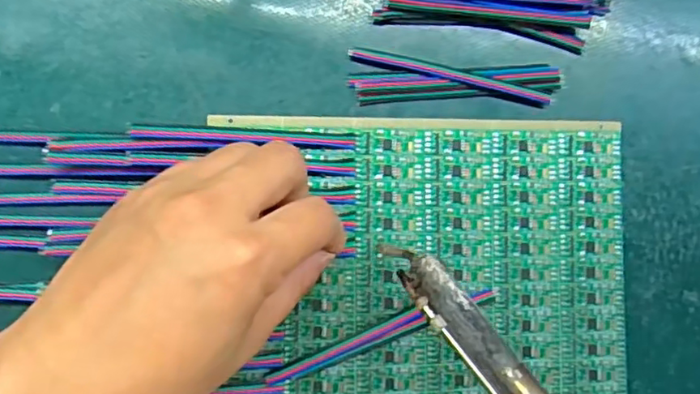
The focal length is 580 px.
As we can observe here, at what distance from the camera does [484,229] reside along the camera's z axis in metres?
0.273

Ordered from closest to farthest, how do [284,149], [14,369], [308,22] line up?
1. [14,369]
2. [284,149]
3. [308,22]

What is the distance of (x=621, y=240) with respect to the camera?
0.921ft

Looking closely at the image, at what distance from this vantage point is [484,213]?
0.895ft

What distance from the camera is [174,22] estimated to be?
258mm

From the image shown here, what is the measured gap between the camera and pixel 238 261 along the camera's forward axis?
18.1 cm

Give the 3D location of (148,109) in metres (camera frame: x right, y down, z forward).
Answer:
(-0.089, -0.038, 0.257)

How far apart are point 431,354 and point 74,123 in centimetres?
18.9

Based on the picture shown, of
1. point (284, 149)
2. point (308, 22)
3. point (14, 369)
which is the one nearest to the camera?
point (14, 369)

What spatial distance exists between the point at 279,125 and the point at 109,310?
11.3 cm

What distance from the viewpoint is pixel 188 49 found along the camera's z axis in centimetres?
25.9

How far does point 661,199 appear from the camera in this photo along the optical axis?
0.937 feet

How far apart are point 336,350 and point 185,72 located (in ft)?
0.464

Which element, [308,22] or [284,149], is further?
[308,22]

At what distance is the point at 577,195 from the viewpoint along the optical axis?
278 millimetres

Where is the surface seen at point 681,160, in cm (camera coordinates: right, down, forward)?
(16.3, -1.8, 28.8)

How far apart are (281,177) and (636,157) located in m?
0.178

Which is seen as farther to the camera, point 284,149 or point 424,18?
point 424,18

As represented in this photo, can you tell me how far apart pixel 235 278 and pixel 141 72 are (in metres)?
0.123

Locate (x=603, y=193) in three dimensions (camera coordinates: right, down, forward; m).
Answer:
(0.122, -0.002, 0.280)

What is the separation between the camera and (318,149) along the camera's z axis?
26.4 cm

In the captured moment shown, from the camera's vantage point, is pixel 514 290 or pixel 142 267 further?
pixel 514 290

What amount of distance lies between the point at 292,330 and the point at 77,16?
16.6cm
